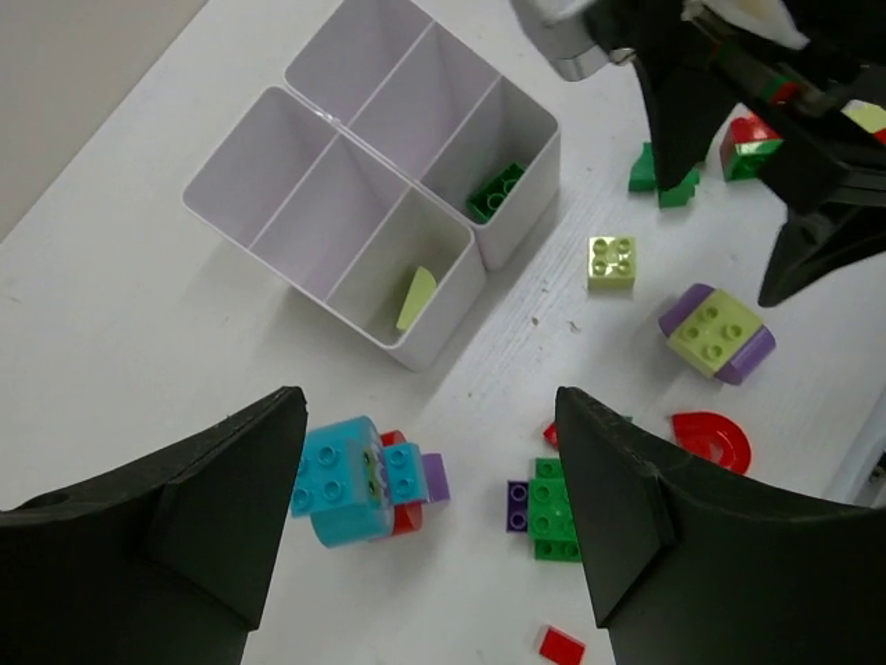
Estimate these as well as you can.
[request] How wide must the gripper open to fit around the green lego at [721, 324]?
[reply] roughly 3.2 cm
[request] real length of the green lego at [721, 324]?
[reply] My estimate is 4.5 cm.
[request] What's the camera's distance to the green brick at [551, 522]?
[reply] Roughly 28.7 cm from the viewpoint.
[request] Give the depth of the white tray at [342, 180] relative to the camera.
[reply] Close to 36.1 cm.
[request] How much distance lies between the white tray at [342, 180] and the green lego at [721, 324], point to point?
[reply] I get 25.2 cm.
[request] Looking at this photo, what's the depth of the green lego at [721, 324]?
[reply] 30.7 cm or so.
